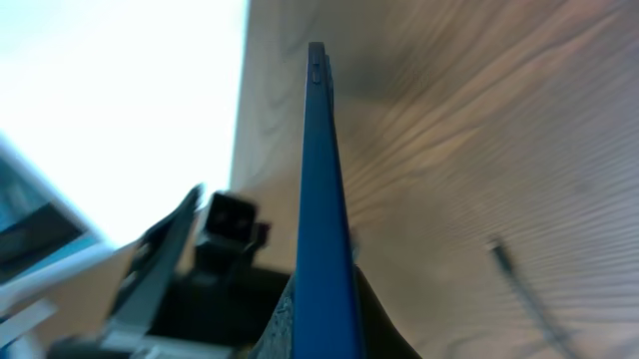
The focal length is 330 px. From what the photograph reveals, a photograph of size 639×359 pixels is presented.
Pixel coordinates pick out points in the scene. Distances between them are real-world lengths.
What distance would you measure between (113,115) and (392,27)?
1.387 ft

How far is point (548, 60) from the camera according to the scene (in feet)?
0.67

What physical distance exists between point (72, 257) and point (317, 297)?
94.6cm

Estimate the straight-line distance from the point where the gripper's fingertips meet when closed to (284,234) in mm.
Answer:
679

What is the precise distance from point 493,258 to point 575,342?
0.09 metres

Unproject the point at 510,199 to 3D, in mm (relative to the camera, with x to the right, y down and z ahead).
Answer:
(161, 18, 267)

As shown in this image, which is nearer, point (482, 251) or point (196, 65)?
point (482, 251)

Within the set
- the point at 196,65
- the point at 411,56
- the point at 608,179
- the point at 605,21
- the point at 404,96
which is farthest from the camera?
the point at 196,65

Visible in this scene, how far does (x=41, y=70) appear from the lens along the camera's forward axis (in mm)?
370

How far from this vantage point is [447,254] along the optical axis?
13.93 inches

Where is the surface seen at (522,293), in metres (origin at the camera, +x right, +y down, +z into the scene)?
(0.190, 0.107, 0.296)

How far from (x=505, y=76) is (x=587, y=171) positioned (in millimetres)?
83

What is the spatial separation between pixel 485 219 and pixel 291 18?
1.047ft

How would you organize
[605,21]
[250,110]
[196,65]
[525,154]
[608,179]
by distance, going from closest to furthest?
[605,21], [608,179], [525,154], [196,65], [250,110]

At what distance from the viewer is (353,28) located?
1.067ft

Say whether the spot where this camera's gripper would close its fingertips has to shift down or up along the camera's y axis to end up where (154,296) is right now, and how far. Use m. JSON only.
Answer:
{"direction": "down", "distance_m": 0.021}

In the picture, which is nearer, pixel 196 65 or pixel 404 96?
pixel 404 96

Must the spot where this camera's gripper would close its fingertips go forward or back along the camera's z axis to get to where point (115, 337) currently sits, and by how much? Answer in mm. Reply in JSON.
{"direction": "forward", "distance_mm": 56}

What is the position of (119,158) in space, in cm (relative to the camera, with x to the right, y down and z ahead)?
(-35.0, -3.5, 57.1)

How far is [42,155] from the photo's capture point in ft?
1.55

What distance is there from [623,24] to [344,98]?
0.810ft

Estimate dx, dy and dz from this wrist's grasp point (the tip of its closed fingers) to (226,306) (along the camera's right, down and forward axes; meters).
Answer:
(-0.056, 0.045, 0.105)

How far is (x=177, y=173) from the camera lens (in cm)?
72.3

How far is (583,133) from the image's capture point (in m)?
0.21

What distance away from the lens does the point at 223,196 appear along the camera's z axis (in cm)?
25.9

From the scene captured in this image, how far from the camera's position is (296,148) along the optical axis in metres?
0.53

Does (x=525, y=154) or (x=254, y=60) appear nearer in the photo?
(x=525, y=154)
